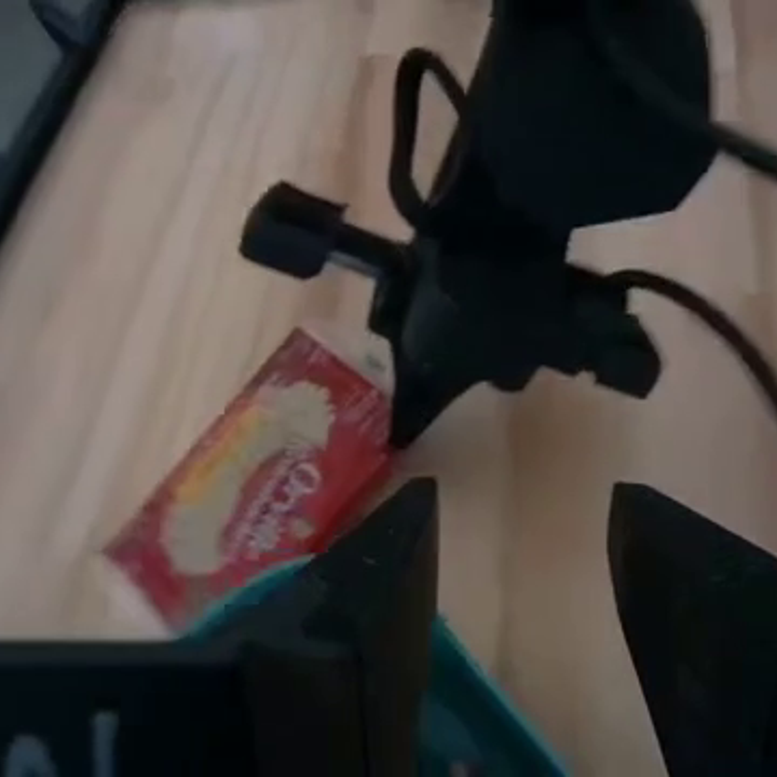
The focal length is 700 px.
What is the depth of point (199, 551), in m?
0.342
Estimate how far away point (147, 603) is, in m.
0.334
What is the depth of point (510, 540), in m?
0.340
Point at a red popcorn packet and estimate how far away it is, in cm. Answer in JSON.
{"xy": [253, 506], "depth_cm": 35.1}
